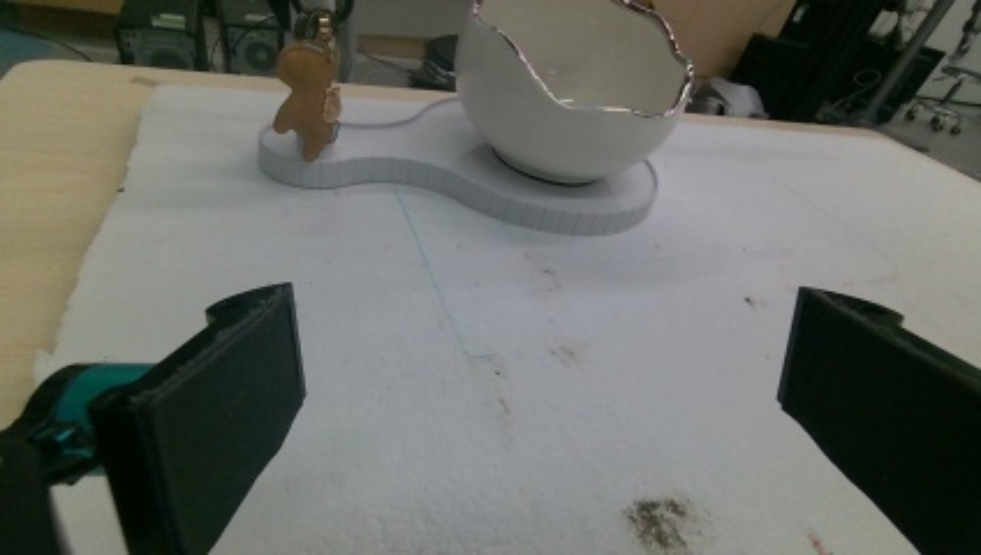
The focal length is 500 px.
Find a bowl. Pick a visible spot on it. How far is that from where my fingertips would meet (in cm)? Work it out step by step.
Where the fingertips would meet: pixel (536, 305), depth ≈ 11.2 cm
Bowl: pixel (577, 72), depth ≈ 33.9 cm
Forward = object depth − fingertip depth = 33.9 − 11.2 = 22.7 cm
Right of the fingertips ≈ 4.9 cm
Down from the fingertips ≈ -14.4 cm
Total distance = √(forward² + right² + down²) = √(22.7² + 4.9² + (-14.4)²) = 27.3 cm
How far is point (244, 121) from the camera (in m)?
0.308
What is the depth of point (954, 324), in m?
0.299
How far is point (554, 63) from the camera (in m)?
0.334
